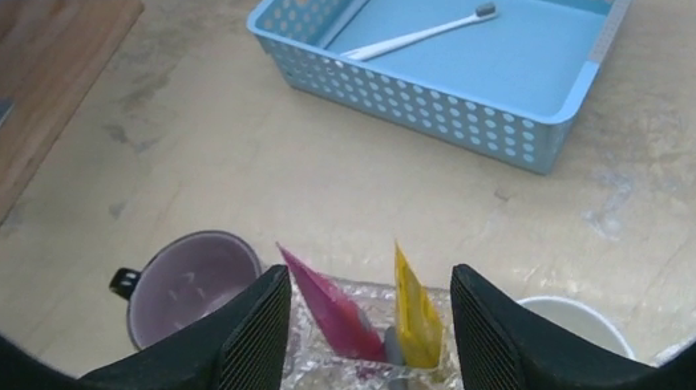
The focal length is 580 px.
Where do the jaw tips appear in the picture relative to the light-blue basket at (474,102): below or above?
below
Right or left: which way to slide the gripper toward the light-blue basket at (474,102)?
right
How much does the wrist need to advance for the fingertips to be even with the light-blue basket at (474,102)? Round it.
24 centimeters
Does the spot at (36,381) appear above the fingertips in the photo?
no
